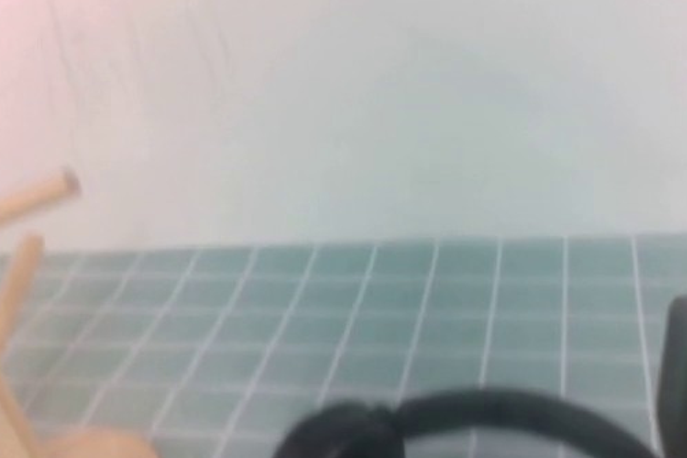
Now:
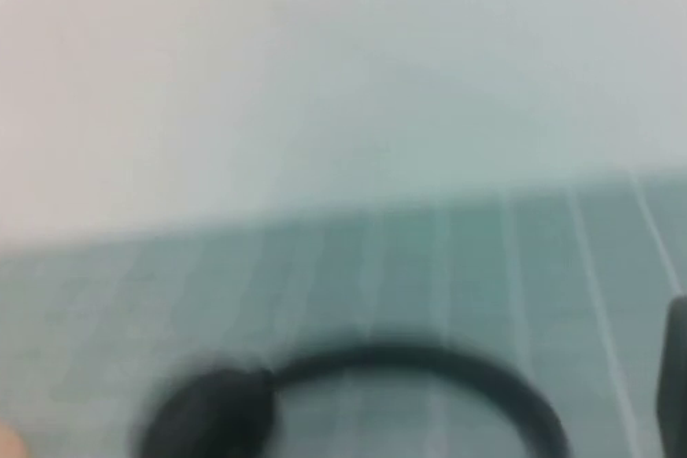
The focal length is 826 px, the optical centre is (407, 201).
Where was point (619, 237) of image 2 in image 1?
out of view
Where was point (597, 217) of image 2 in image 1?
out of view
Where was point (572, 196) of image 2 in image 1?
out of view
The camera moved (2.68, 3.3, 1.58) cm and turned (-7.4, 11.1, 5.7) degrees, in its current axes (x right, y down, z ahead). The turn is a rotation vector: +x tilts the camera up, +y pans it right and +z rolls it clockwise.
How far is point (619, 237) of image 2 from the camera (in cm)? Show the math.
In image 1: out of view, so can't triangulate
Depth by eye ≈ 45.7 cm
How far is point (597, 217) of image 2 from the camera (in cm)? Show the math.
In image 1: out of view, so can't triangulate
Depth by eye ≈ 47.6 cm
